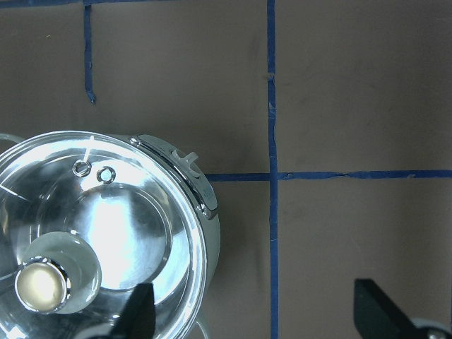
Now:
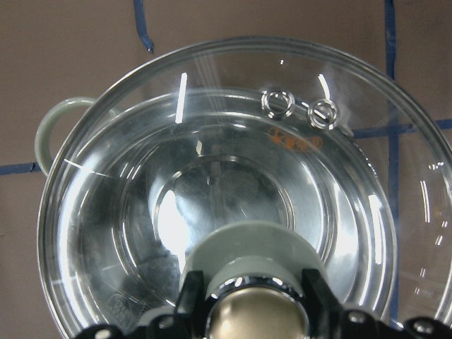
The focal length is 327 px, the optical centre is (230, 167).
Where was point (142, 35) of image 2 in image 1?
[88, 90]
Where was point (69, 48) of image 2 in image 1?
[33, 94]
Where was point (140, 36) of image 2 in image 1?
[87, 91]
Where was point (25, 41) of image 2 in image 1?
[1, 86]
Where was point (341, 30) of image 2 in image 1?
[235, 99]
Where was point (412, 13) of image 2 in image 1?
[288, 91]
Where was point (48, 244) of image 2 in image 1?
out of view
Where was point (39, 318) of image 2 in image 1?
out of view
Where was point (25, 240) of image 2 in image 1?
out of view
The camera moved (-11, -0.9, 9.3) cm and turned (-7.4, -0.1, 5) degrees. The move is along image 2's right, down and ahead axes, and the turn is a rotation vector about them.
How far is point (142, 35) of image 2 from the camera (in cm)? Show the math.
Same point in image 1: (88, 90)
Lens distortion: small
Without the rotation = (88, 90) rotated by (7.4, 0.1, -5) degrees = (75, 57)
Disparity in x = 75 - 142 = -67 px
Pixels from centre = 75 - 230 = -155 px
Depth = (focal length * move right - pixels from centre * move ahead) / disparity = (327 * (-11) - (-155) * 9.3) / (-67) = (-3597 - (-1441.5)) / (-67) = -2155.5 / (-67) = 32.2 cm
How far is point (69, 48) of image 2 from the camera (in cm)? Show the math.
Same point in image 1: (33, 94)
Lens distortion: small
Without the rotation = (33, 94) rotated by (7.4, 0.1, -5) degrees = (19, 67)
Disparity in x = 19 - 69 = -50 px
Pixels from centre = 19 - 230 = -211 px
Depth = (focal length * move right - pixels from centre * move ahead) / disparity = (327 * (-11) - (-211) * 9.3) / (-50) = (-3597 - (-1962.3)) / (-50) = -1634.7 / (-50) = 32.7 cm
